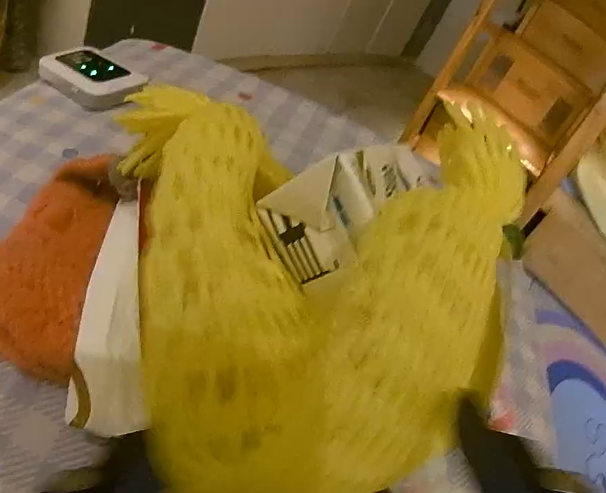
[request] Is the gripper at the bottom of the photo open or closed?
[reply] It looks open, with its blurry dark tips set apart at the left and right.
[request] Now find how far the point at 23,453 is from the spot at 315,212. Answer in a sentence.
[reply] My estimate is 137 millimetres.
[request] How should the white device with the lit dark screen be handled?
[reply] Gently, keeping it dry and not dropping it.
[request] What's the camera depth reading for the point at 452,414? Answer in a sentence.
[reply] The point at 452,414 sits about 104 millimetres away.
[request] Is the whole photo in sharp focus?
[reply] No, parts of it are blurry, especially near the bottom edge.
